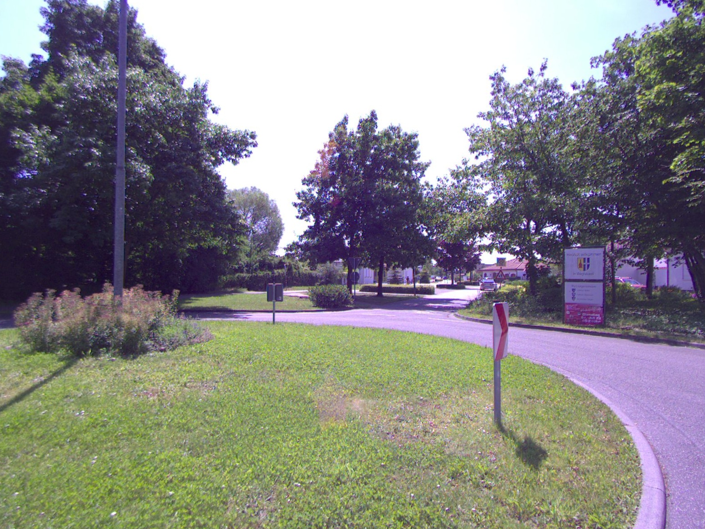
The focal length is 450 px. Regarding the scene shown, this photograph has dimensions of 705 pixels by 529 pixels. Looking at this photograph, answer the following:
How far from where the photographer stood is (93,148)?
48.4 ft

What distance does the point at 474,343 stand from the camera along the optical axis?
9.15 m

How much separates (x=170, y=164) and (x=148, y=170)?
84 centimetres

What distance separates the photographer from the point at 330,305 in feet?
72.3

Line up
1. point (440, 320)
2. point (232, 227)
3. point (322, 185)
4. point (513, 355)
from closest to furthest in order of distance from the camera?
point (513, 355)
point (440, 320)
point (232, 227)
point (322, 185)

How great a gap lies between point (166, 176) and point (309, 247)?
1390 centimetres

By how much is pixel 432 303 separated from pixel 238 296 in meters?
11.5

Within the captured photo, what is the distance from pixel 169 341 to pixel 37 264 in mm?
20989

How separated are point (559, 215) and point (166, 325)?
17878 mm

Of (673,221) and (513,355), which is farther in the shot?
(673,221)

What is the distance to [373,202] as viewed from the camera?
30.8m

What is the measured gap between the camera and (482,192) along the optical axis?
97.0 feet

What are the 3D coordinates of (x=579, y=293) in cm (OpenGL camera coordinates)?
(773, -94, -1550)

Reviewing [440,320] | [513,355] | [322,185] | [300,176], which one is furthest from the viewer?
[300,176]

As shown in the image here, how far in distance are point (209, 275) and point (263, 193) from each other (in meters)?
20.0

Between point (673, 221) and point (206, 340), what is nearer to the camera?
point (206, 340)

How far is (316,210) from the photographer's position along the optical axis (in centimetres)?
3306

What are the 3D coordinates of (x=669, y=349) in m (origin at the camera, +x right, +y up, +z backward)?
(6.88, -1.77, -9.92)

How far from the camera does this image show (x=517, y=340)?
35.0 ft

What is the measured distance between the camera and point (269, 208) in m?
53.8

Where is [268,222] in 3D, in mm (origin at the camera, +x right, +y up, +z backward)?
(-10537, 4939, -55219)

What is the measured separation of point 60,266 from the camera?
76.5ft

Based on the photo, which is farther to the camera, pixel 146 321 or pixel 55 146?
pixel 55 146
